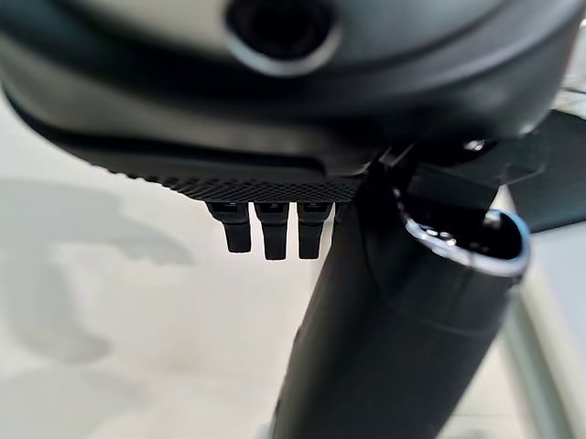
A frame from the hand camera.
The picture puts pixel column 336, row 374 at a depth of 2.9 inches.
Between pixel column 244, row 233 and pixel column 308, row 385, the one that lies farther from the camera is pixel column 244, row 233.
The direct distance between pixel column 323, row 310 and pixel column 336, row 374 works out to 0.6 inches.
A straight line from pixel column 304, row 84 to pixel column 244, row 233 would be 4.2 inches long.
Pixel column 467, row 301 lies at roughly 2.2 inches from the camera.
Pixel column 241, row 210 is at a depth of 4.9 inches.
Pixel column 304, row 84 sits 1.8 inches from the camera.
